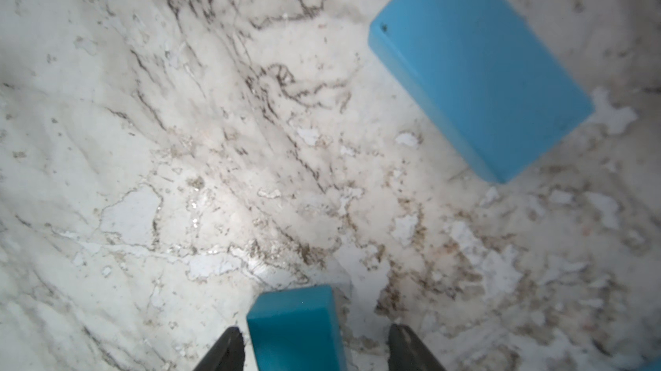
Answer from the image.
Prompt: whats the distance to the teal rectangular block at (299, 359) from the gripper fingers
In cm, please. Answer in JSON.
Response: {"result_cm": 0.7}

